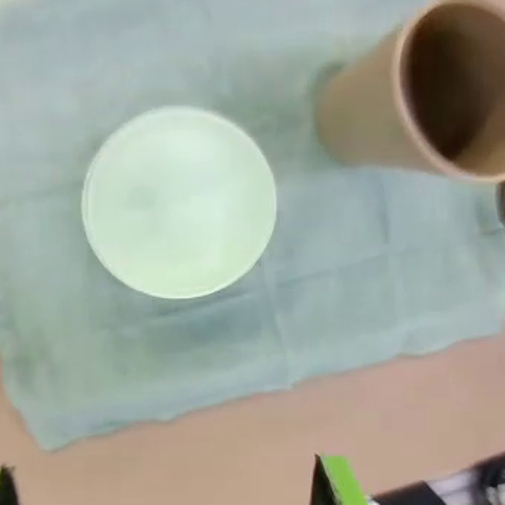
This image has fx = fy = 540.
Measured across, the bowl at pixel (179, 188) comes to 12.1cm.
Between the bowl at pixel (179, 188) and the tan cup, the greater distance from the camera belongs to the bowl.
The limp teal-grey cloth lies at roughly 38.0cm from the camera.
